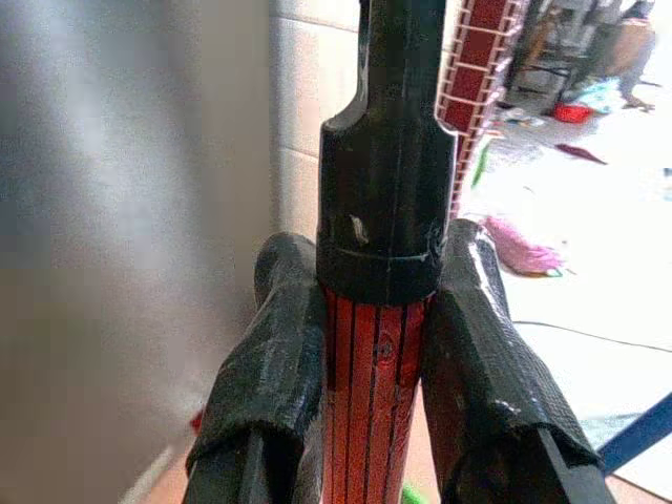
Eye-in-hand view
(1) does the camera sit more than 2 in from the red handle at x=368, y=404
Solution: Yes
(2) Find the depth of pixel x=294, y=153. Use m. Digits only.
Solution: 0.865
